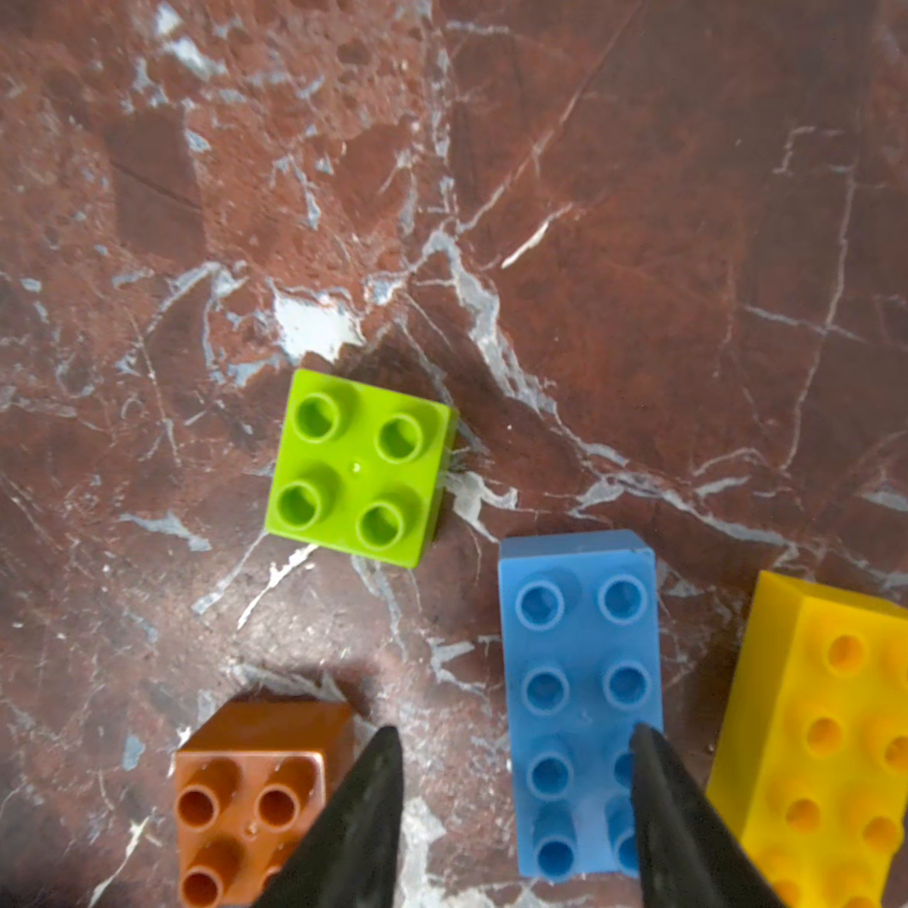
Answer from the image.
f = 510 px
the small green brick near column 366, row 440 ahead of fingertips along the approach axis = 0.029 m.
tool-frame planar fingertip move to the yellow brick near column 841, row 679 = 0.066 m right and 0.004 m up.
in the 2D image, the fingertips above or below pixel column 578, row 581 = Below.
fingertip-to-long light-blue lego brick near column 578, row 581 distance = 0.031 m.
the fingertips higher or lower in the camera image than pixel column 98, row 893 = Higher.
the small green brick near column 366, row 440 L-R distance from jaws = 0.030 m left.
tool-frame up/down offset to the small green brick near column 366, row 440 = 0.046 m up.
